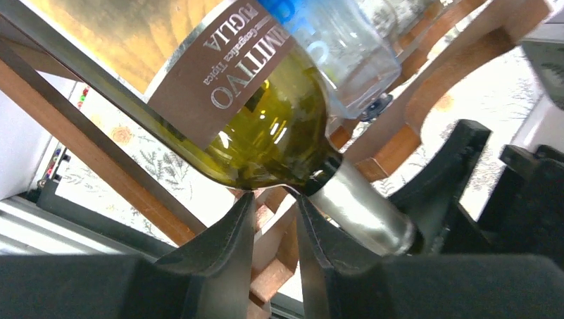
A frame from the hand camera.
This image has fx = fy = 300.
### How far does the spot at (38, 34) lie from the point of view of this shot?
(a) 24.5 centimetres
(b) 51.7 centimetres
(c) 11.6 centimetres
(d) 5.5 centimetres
(c) 11.6 centimetres

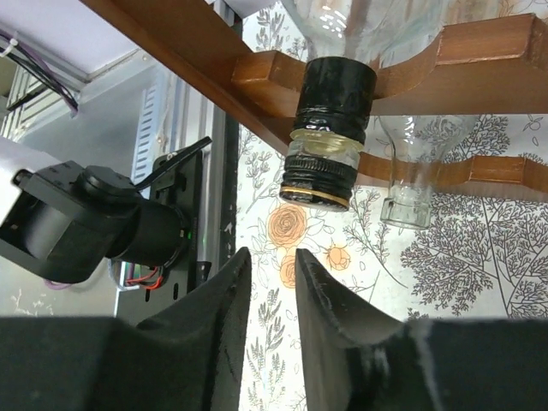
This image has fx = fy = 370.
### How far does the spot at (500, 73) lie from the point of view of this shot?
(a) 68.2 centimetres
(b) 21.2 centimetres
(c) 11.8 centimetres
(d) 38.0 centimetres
(c) 11.8 centimetres

